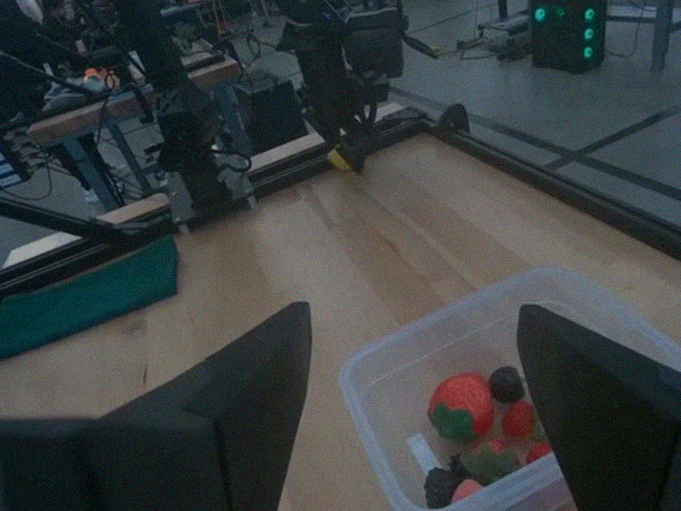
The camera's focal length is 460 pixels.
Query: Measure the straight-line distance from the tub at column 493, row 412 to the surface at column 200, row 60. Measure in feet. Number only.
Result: 6.2
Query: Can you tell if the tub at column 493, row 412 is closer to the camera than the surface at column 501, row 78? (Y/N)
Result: Y
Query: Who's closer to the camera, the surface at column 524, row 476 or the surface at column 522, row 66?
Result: surface at column 524, row 476
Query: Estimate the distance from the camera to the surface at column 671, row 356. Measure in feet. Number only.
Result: 0.7
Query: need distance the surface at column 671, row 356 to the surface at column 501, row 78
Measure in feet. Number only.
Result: 12.0
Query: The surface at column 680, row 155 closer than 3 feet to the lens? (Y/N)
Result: N
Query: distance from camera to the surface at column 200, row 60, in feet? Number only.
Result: 6.0
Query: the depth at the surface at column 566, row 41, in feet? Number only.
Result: 10.1
